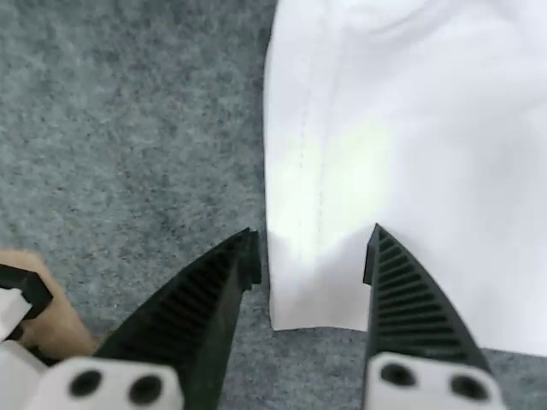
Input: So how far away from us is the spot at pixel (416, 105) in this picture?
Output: It's roughly 10.7 centimeters from the lens.
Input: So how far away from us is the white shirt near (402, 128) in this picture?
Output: It's roughly 11.0 centimeters from the lens.
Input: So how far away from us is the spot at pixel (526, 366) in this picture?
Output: It's roughly 15.5 centimeters from the lens.
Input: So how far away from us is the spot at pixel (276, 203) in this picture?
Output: It's roughly 12.3 centimeters from the lens.
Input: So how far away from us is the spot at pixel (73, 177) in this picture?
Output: It's roughly 12.5 centimeters from the lens.
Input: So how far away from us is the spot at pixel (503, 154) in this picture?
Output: It's roughly 11.2 centimeters from the lens.
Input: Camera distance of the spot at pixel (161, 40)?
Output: 10.3 centimeters from the camera.
